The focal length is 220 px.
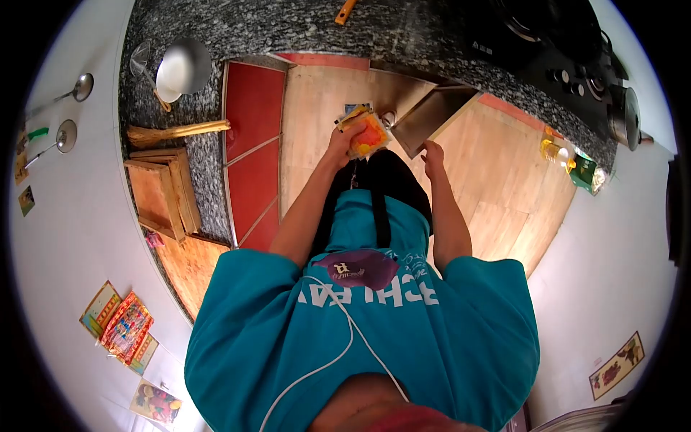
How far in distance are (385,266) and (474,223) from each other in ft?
4.64

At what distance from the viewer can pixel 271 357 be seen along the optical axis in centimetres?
17.8

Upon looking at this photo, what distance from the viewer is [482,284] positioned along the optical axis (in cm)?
26.1

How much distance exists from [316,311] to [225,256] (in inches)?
7.80

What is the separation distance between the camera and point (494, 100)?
0.98m

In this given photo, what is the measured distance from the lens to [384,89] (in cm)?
109.0

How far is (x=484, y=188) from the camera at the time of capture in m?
1.29

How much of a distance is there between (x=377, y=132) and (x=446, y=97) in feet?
2.51

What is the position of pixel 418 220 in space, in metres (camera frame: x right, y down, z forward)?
(0.174, 0.021, 0.515)

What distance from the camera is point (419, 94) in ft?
3.48

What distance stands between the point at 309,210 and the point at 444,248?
0.899 ft

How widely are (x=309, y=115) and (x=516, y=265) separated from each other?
1.21 metres

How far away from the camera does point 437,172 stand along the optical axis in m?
0.53

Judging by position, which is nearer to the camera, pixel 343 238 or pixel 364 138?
pixel 343 238

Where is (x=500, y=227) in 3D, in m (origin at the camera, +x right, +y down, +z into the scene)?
(1.189, 0.122, 1.397)

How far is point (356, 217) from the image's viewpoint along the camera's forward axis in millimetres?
471

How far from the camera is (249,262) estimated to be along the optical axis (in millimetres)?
324

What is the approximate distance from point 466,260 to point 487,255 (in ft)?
5.06

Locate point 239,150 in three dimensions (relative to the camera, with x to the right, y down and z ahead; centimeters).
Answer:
(-70.7, -40.7, 130.6)
